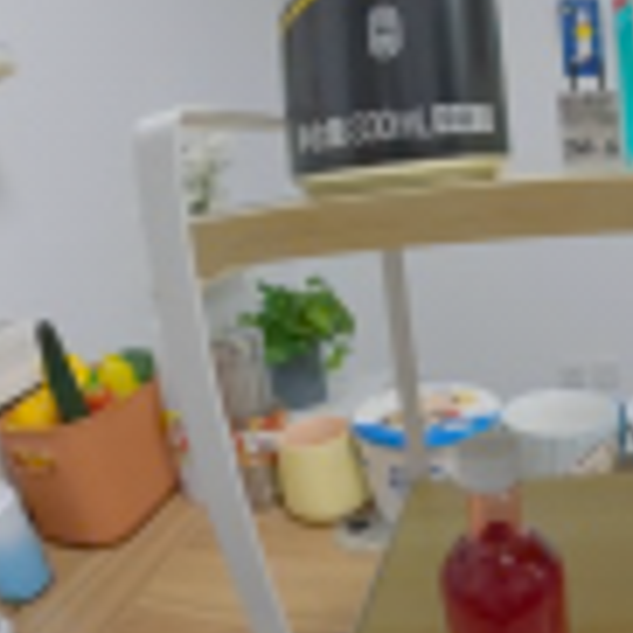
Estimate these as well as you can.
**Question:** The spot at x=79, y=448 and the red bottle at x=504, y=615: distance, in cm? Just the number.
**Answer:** 53.1

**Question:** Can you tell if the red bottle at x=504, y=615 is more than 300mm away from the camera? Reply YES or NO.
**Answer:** NO.

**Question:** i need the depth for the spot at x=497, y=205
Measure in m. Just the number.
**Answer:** 0.107

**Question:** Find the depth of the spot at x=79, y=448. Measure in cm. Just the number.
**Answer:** 58.3

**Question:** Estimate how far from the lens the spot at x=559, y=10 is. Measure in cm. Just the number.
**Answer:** 162.8

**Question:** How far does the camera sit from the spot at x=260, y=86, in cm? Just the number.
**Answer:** 190.7

